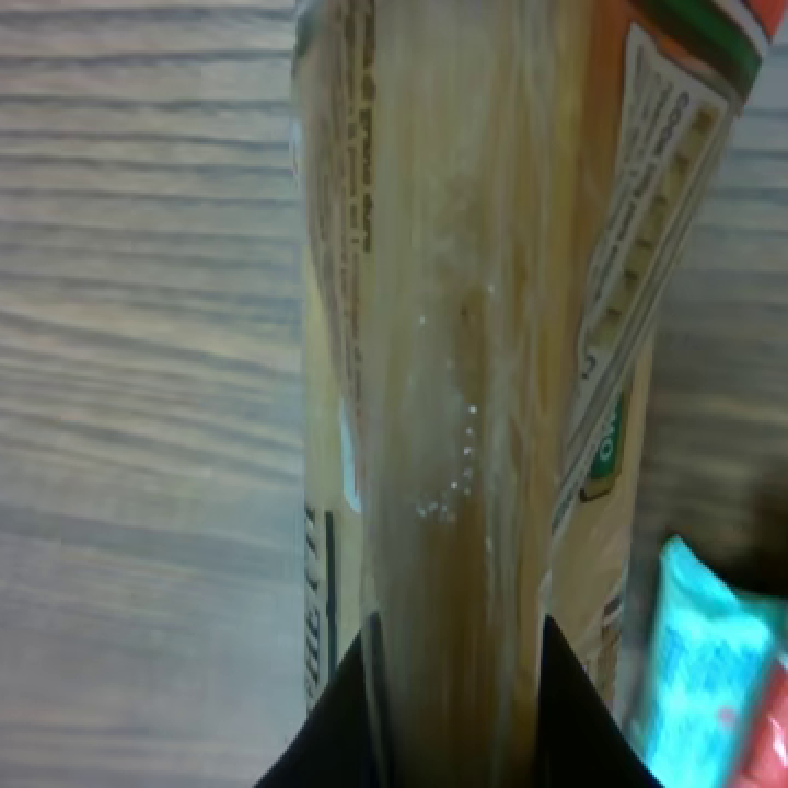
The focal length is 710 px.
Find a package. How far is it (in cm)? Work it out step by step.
Pixel: (716, 627)
Opposite edges: (648, 658), (764, 678)
Apparent size = √((764 - 648)² + (678 - 658)²) = 118 px
Real size ≈ 2.8 cm
Depth = focal length × real size / apparent size = 710 × 2.8 / 118 = 16.8 cm
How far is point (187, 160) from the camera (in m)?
0.17
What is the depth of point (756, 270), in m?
0.17
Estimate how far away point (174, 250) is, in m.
0.18
